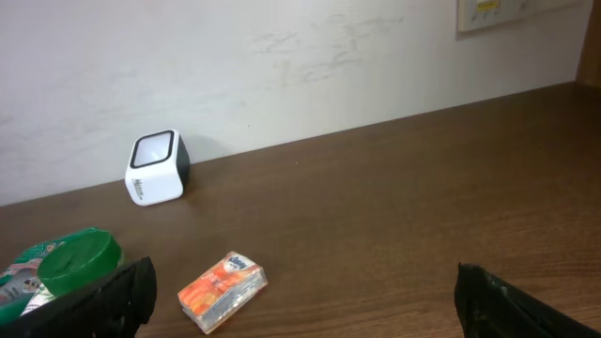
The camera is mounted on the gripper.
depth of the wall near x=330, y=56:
56.7 centimeters
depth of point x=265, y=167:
56.2 centimeters
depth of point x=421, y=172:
44.3 centimeters
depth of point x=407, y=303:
26.8 centimeters
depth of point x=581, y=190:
34.4 centimeters
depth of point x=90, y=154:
62.8 centimeters
